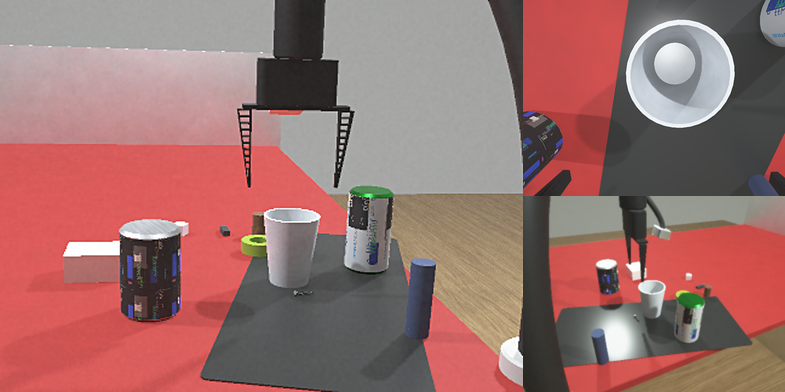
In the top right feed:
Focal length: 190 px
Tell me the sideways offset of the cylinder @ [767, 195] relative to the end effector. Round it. Right: 0.13 metres
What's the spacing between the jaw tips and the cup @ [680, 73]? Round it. Around 0.15 metres
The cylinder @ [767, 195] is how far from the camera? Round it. Around 0.25 metres
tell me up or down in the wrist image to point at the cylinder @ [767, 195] Down
